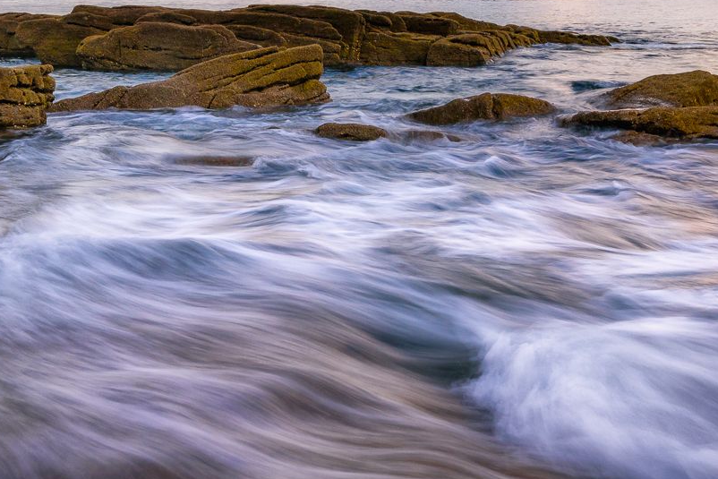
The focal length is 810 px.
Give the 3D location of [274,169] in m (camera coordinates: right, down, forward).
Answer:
(-1.18, -1.04, 11.76)

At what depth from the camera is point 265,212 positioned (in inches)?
365

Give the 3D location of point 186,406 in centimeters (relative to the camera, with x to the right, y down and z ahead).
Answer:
(-93, 91, 463)

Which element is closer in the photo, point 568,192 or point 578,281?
point 578,281

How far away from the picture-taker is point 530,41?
1593 inches

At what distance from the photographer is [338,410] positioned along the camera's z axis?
4.68m

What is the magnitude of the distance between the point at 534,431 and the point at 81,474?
2.23 metres

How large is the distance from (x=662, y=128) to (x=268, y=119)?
8.04m

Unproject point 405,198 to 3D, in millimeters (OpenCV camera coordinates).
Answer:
(619, -544, 10237)

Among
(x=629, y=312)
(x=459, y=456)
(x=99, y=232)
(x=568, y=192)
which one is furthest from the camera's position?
(x=568, y=192)

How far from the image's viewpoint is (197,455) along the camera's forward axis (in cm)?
406

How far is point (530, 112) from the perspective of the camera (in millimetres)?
16600

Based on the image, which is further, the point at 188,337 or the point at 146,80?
the point at 146,80

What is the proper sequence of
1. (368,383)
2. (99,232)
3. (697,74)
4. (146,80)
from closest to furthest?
(368,383) < (99,232) < (697,74) < (146,80)

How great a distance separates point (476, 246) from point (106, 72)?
22.1 meters

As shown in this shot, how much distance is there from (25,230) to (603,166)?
7848 mm

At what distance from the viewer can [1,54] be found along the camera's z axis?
3325cm

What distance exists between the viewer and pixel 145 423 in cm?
436

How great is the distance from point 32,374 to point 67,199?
528cm

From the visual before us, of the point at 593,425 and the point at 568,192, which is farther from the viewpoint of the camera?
the point at 568,192

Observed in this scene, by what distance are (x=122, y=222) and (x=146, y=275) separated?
175 centimetres

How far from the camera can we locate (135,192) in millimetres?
10335

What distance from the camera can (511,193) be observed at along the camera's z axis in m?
10.2
